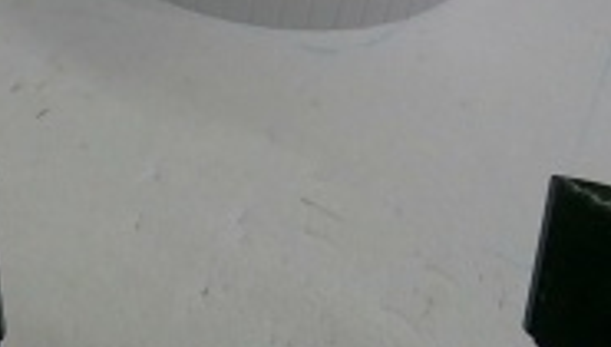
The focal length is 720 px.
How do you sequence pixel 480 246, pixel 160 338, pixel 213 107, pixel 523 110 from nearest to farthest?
pixel 160 338
pixel 480 246
pixel 213 107
pixel 523 110

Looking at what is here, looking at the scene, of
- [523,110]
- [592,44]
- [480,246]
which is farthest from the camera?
[592,44]

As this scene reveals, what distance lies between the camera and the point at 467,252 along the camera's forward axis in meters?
0.204

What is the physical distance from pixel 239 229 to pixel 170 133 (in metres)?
0.041

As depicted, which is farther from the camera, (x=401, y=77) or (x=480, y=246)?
(x=401, y=77)

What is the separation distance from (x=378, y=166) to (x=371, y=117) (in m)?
0.022

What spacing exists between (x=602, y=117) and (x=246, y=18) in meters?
0.124

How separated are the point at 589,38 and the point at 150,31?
0.162 m

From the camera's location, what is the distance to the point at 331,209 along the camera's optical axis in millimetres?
206

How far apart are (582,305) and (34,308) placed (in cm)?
12.2

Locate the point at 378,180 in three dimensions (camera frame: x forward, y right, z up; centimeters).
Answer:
(21.8, 2.0, -0.2)

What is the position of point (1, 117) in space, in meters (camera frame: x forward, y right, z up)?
(0.209, -0.091, 0.017)

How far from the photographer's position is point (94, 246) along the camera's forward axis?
0.600ft

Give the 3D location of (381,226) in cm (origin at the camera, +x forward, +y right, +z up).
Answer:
(20.6, 2.0, -1.5)

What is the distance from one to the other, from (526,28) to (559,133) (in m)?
0.057

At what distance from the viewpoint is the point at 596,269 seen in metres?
0.102

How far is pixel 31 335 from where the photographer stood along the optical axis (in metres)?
0.162

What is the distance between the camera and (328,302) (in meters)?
0.184

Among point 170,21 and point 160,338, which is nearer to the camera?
point 160,338

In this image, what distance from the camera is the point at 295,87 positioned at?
24.1 centimetres

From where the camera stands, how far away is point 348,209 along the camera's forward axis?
20.7cm

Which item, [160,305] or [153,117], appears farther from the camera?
[153,117]

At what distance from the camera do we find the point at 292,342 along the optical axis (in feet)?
0.571
